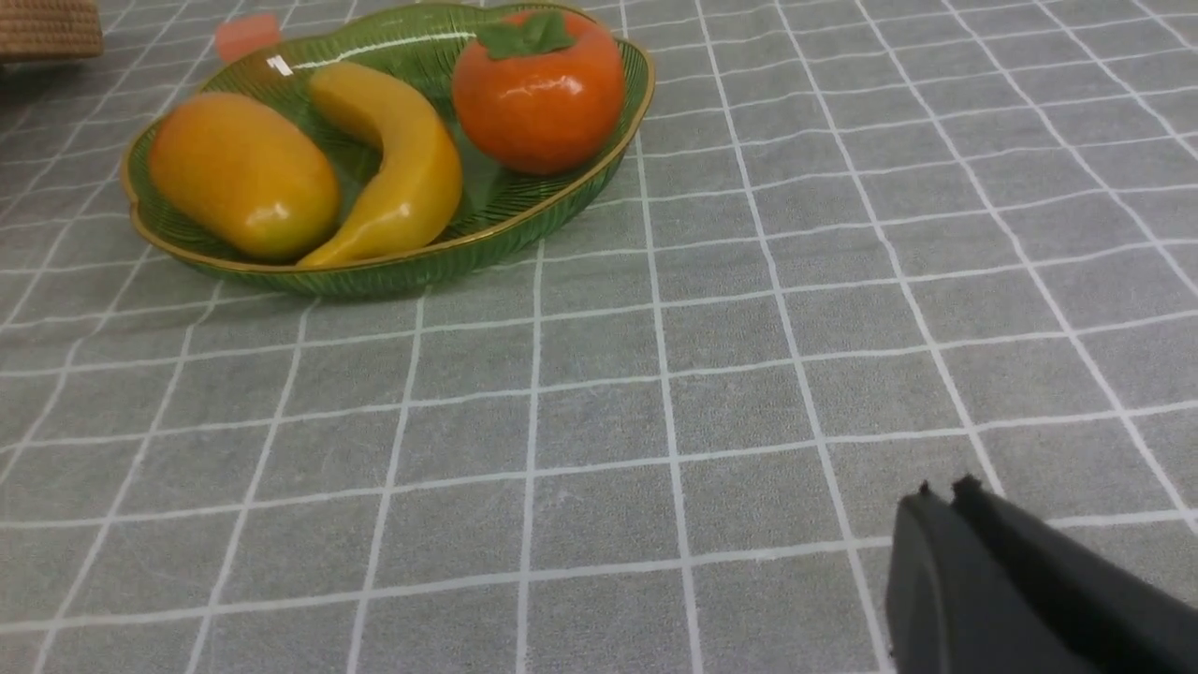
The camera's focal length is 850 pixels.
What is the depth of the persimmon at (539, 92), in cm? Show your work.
Actual size: about 7.7 cm
Opposite edges: (452, 92), (624, 92)
Size in pixels = 624 - 452 = 172 px
Depth = focal length * actual size / size in pixels = 850 * 7.7 / 172 = 38.1 cm
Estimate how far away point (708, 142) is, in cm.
42.0
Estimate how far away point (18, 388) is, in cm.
34.3
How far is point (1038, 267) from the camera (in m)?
0.322
